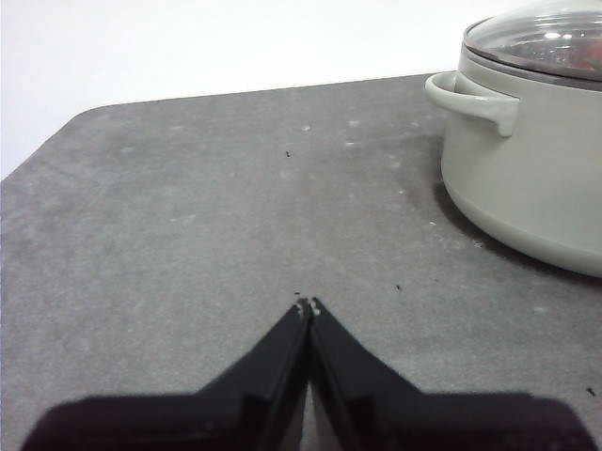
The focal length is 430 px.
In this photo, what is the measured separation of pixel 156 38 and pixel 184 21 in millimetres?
53

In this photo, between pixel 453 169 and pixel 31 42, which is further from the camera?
pixel 31 42

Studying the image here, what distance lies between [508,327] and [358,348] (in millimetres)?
206

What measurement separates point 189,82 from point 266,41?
0.147m

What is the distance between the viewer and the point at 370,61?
29.66 inches

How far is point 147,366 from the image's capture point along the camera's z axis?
0.862ft

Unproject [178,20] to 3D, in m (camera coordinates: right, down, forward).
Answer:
(-0.203, -0.324, 0.675)

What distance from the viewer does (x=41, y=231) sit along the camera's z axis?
40.1cm

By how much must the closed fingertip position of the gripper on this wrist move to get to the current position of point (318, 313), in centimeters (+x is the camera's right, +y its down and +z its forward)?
(0.3, -0.3, -1.6)

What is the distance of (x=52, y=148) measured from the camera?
58.2 centimetres

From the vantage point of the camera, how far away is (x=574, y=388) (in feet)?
0.748

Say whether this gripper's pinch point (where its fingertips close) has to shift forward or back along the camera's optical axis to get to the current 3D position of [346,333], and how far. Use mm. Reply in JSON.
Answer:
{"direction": "back", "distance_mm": 28}

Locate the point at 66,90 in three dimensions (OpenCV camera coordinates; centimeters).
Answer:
(-39.7, -22.3, 70.6)

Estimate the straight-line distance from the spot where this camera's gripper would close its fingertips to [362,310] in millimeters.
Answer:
163

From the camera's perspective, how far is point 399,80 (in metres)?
0.731

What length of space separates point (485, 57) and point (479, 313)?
0.168 meters

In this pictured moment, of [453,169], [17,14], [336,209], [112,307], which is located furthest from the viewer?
[17,14]

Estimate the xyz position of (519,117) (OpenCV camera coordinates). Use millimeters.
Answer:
(129, -66, 261)

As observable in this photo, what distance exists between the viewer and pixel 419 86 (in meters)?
0.689

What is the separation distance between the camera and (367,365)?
8.9 centimetres

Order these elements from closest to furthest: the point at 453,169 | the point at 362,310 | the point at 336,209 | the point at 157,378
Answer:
the point at 157,378 < the point at 362,310 < the point at 453,169 < the point at 336,209

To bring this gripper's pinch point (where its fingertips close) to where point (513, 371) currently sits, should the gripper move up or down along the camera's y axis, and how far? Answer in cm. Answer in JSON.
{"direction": "down", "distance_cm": 5.5}

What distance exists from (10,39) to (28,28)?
3.4cm

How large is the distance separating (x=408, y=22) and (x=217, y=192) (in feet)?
1.629

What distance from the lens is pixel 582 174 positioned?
9.69 inches

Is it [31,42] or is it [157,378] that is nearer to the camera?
[157,378]

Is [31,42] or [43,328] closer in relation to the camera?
[43,328]
